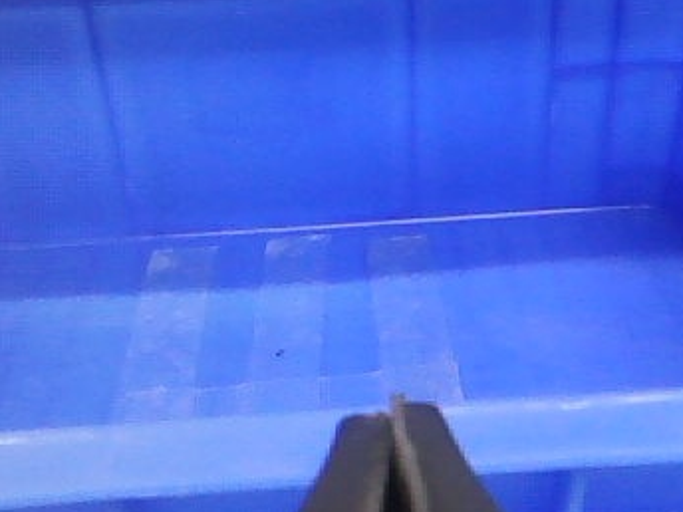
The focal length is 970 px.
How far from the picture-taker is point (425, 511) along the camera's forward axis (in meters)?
0.089

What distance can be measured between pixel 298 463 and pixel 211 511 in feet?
0.056

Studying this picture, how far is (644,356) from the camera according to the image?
0.384 m

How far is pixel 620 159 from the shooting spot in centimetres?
45.5

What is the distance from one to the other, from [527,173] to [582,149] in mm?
28

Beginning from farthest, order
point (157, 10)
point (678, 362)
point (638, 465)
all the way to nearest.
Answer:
point (157, 10)
point (678, 362)
point (638, 465)

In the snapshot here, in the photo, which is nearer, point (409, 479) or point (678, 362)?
point (409, 479)

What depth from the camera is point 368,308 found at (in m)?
0.422

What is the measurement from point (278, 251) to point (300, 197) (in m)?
0.028

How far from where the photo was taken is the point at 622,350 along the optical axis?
38.8cm

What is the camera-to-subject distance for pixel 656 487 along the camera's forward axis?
0.486 ft

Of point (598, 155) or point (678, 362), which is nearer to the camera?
point (678, 362)

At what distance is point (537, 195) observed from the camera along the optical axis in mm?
466

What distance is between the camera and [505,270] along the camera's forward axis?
437mm

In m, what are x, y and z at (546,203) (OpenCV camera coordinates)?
(0.100, -0.026, 0.468)

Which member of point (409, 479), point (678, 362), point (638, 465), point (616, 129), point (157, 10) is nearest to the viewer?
point (409, 479)

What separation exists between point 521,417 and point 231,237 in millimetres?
338

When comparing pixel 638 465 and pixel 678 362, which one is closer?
pixel 638 465

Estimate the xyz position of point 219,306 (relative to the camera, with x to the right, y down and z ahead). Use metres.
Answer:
(-0.053, 0.022, 0.430)

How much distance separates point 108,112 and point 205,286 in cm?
8.9

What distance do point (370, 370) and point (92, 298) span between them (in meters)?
0.135

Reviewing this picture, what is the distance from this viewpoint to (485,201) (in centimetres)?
46.7

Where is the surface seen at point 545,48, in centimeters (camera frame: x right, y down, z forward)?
(9.0, -9.2, 42.3)
